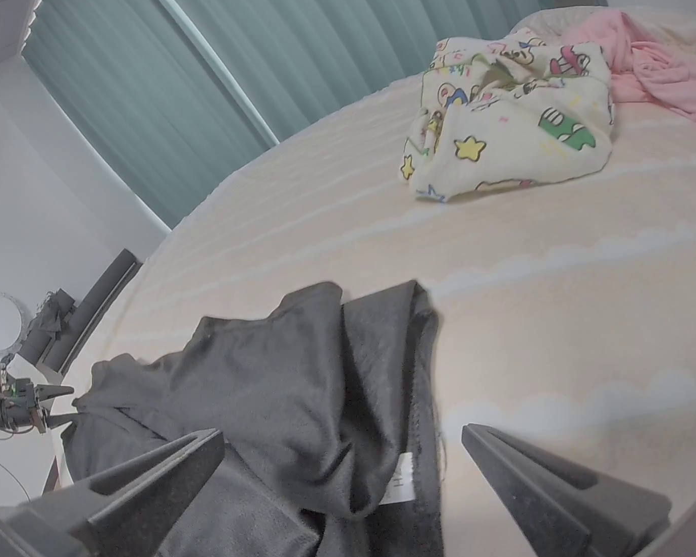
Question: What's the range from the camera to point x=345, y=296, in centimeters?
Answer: approx. 18.1 cm

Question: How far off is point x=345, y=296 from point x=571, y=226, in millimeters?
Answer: approx. 152 mm

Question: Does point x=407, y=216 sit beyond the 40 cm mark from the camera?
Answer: no

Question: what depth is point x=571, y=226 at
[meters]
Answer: approx. 0.129 m

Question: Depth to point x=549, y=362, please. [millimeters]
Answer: approx. 92 mm

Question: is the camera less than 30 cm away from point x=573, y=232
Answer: yes

